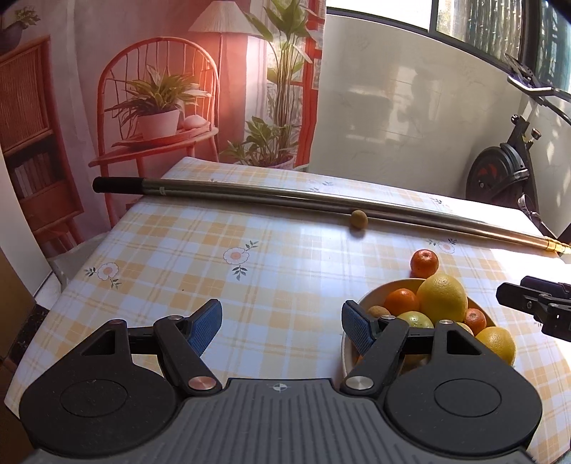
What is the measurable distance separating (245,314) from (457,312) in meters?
0.214

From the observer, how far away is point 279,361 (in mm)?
222

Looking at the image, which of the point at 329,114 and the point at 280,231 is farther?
the point at 329,114

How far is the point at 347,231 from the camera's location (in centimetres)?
38.0

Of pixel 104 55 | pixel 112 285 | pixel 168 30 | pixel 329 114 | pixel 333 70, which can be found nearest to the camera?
pixel 112 285

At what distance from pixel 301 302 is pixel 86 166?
76.2 centimetres

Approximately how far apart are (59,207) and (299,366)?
0.838 metres

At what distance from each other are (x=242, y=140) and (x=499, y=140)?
152.8 centimetres

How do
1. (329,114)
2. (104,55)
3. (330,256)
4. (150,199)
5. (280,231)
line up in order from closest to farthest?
(330,256)
(280,231)
(150,199)
(104,55)
(329,114)

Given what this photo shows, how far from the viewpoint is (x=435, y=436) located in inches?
1.44

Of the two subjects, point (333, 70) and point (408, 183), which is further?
point (408, 183)

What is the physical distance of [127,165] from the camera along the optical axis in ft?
2.389

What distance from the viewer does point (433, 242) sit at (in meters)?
0.374

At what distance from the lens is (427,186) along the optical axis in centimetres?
145.7

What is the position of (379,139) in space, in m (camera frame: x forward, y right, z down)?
(1.338, 0.548, -0.566)

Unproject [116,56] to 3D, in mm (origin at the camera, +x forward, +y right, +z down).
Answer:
(505, -460, -516)

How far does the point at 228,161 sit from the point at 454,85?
4.203 ft

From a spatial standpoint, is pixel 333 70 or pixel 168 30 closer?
pixel 168 30

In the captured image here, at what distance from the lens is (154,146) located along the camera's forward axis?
752 mm

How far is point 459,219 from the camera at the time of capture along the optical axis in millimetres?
385

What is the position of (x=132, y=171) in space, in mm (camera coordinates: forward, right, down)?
(751, -480, -225)

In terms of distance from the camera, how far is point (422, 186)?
4.814ft

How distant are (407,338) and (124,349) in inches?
3.87
